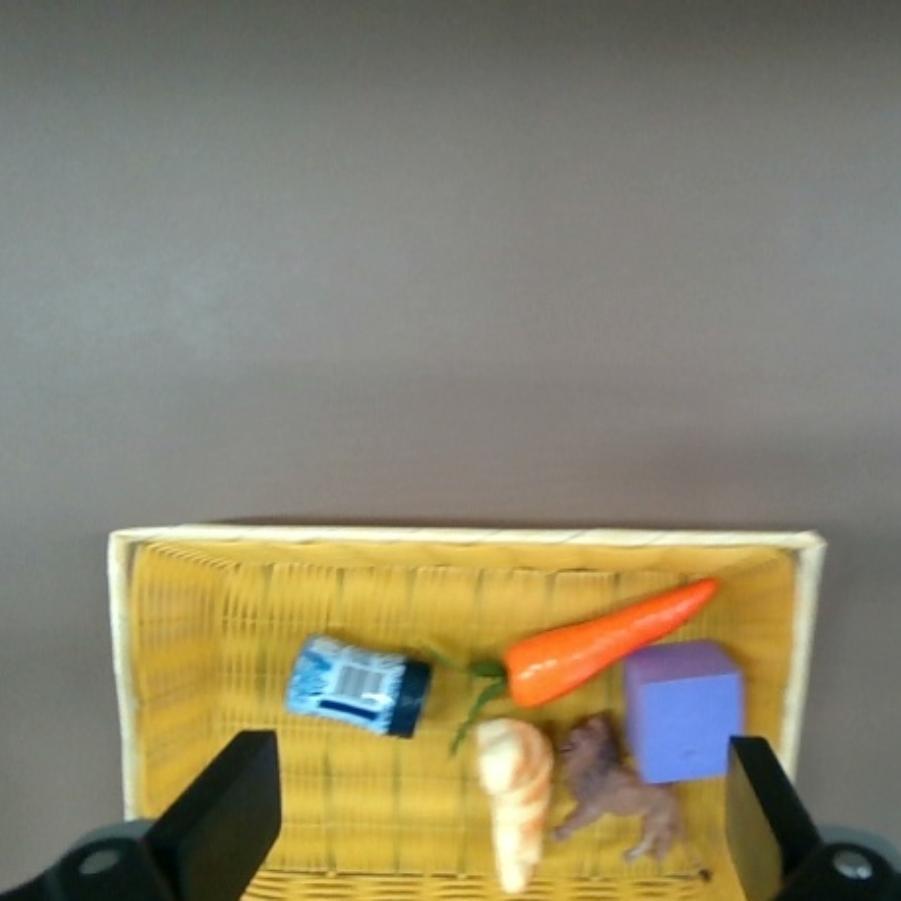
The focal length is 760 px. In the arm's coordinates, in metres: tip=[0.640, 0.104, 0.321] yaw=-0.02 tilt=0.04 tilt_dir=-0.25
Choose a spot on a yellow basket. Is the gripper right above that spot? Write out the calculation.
Yellow basket: at (380, 856)
Going straight down, the gripper lands at: (518, 506)
Offset right in the picture ~ -0.097 m
Offset up in the picture ~ -0.237 m
Picture right, in the arm's axes = (cos(yaw), sin(yaw)) = (cos(-0.02), sin(-0.02)) = (1.000, -0.020)
Picture up, in the arm's axes = (-sin(yaw), cos(yaw)) = (0.020, 1.000)
Move = offset right * picture right + offset up * picture up = -0.097 * (1.000, -0.020) + (-0.237) * (0.020, 1.000) = (-0.102, -0.235) m
New position = tip + move = (0.640, 0.104) + (-0.102, -0.235) = (0.538, -0.131) m
Length of the move = sqrt((-0.102)**2 + (-0.235)**2) = 0.256 m
Lined up (within 0.02 m)? 0.256 >= 0.02, so no
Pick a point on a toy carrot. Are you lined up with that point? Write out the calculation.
Toy carrot: at (549, 663)
Going straight down, the gripper lands at: (518, 506)
Offset right in the picture ~ 0.017 m
Offset up in the picture ~ -0.090 m
Picture right, in the arm's axes = (cos(yaw), sin(yaw)) = (cos(-0.02), sin(-0.02)) = (1.000, -0.020)
Picture up, in the arm's axes = (-sin(yaw), cos(yaw)) = (0.020, 1.000)
Move = offset right * picture right + offset up * picture up = 0.017 * (1.000, -0.020) + (-0.090) * (0.020, 1.000) = (0.015, -0.090) m
New position = tip + move = (0.640, 0.104) + (0.015, -0.090) = (0.655, 0.014) m
Length of the move = sqrt(0.015**2 + (-0.090)**2) = 0.091 m
Lined up (within 0.02 m)? 0.091 >= 0.02, so no
